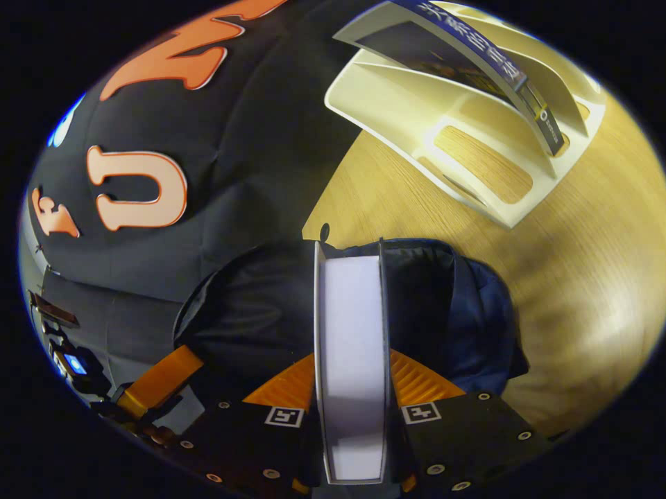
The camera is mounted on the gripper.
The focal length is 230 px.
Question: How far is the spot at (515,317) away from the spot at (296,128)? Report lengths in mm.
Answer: 514 millimetres

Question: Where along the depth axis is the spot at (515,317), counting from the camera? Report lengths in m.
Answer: 0.164 metres

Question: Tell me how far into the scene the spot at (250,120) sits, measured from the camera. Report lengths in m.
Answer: 0.339 metres

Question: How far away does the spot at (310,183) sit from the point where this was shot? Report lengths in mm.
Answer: 575 millimetres

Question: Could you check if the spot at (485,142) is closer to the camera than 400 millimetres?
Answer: Yes

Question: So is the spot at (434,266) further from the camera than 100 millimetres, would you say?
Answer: Yes

